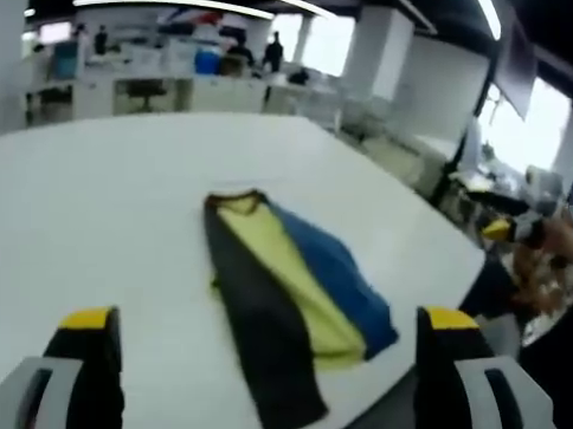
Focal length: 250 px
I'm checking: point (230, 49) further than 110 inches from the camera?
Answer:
yes
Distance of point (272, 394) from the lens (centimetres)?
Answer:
26.0 centimetres or so.
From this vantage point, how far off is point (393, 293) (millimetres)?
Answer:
463 millimetres, roughly.
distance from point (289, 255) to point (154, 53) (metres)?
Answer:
The distance is about 2.287 metres.
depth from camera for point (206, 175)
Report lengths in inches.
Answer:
It's 25.0 inches away.
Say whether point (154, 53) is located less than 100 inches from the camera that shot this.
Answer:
yes
